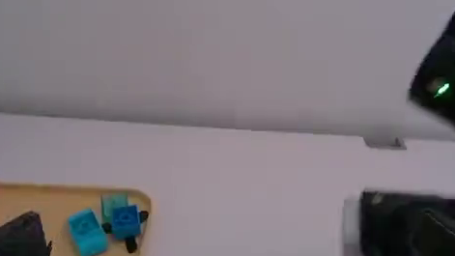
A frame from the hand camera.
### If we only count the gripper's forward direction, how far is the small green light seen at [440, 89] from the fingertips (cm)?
10.8 centimetres.

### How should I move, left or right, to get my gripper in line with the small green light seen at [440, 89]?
Right.

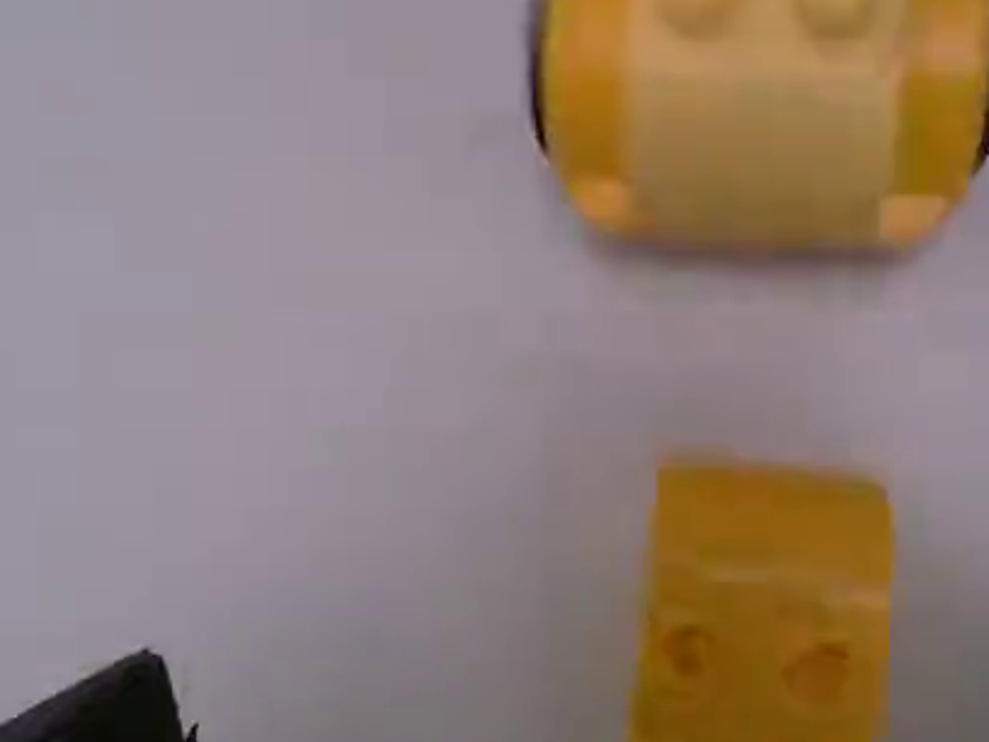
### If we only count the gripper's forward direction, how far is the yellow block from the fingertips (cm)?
1.7 centimetres.

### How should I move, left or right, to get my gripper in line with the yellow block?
Right.

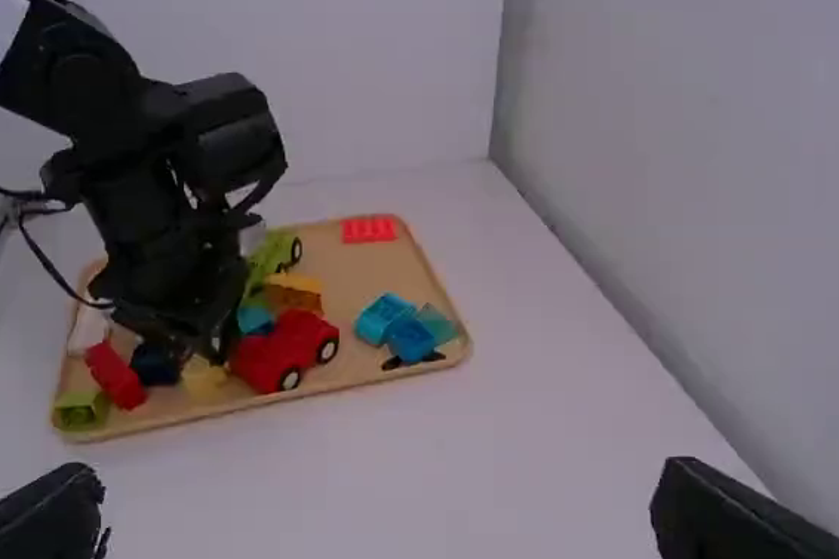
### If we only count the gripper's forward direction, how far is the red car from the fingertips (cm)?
37.0 centimetres.

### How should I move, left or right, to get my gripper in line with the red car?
Left.

